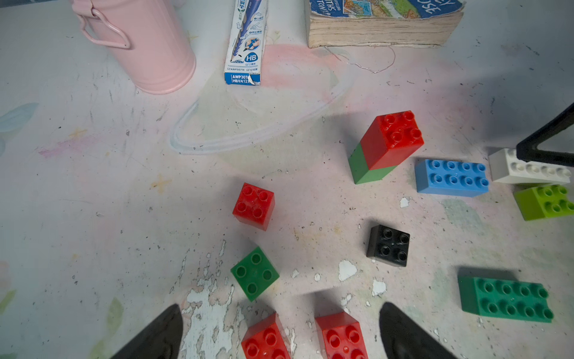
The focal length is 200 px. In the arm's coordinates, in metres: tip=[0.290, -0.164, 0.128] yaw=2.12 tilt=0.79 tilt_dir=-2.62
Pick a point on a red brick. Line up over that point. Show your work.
Red brick: at (391, 140)
Where the gripper would land: (277, 282)
Offset right in the picture ≈ 0.092 m
Offset up in the picture ≈ 0.107 m
Picture right, in the arm's axes = (cos(yaw), sin(yaw)) = (cos(2.12), sin(2.12)) = (-0.522, 0.853)
Picture up, in the arm's axes = (-sin(yaw), cos(yaw)) = (-0.853, -0.522)
Move = offset right * picture right + offset up * picture up = 0.092 * (-0.522, 0.853) + 0.107 * (-0.853, -0.522) = (-0.139, 0.023) m
Goal = tip + move = (0.290, -0.164) + (-0.139, 0.023) = (0.151, -0.141) m
Distance to move = sqrt((-0.139)^2 + 0.023^2) = 0.141 m
Lined up to begin with (within 0.02 m)? 0.141 >= 0.02, so no
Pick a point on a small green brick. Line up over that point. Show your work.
Small green brick: at (254, 272)
Where the gripper would land: (277, 282)
Offset right in the picture ≈ -0.022 m
Offset up in the picture ≈ 0.011 m
Picture right, in the arm's axes = (cos(yaw), sin(yaw)) = (cos(2.12), sin(2.12)) = (-0.522, 0.853)
Picture up, in the arm's axes = (-sin(yaw), cos(yaw)) = (-0.853, -0.522)
Move = offset right * picture right + offset up * picture up = -0.022 * (-0.522, 0.853) + 0.011 * (-0.853, -0.522) = (0.002, -0.025) m
Goal = tip + move = (0.290, -0.164) + (0.002, -0.025) = (0.292, -0.189) m
Distance to move = sqrt(0.002^2 + (-0.025)^2) = 0.025 m
Lined up to begin with (within 0.02 m)? 0.025 >= 0.02, so no
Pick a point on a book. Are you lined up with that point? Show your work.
Book: at (373, 23)
Where the gripper would land: (277, 282)
Offset right in the picture ≈ 0.126 m
Offset up in the picture ≈ 0.298 m
Picture right, in the arm's axes = (cos(yaw), sin(yaw)) = (cos(2.12), sin(2.12)) = (-0.522, 0.853)
Picture up, in the arm's axes = (-sin(yaw), cos(yaw)) = (-0.853, -0.522)
Move = offset right * picture right + offset up * picture up = 0.126 * (-0.522, 0.853) + 0.298 * (-0.853, -0.522) = (-0.320, -0.048) m
Goal = tip + move = (0.290, -0.164) + (-0.320, -0.048) = (-0.030, -0.212) m
Distance to move = sqrt((-0.320)^2 + (-0.048)^2) = 0.324 m
Lined up (within 0.02 m)? 0.324 >= 0.02, so no
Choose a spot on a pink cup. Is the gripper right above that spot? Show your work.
Pink cup: at (134, 26)
Where the gripper would land: (277, 282)
Offset right in the picture ≈ -0.145 m
Offset up in the picture ≈ 0.231 m
Picture right, in the arm's axes = (cos(yaw), sin(yaw)) = (cos(2.12), sin(2.12)) = (-0.522, 0.853)
Picture up, in the arm's axes = (-sin(yaw), cos(yaw)) = (-0.853, -0.522)
Move = offset right * picture right + offset up * picture up = -0.145 * (-0.522, 0.853) + 0.231 * (-0.853, -0.522) = (-0.121, -0.244) m
Goal = tip + move = (0.290, -0.164) + (-0.121, -0.244) = (0.169, -0.408) m
Distance to move = sqrt((-0.121)^2 + (-0.244)^2) = 0.272 m
Lined up (within 0.02 m)? 0.272 >= 0.02, so no
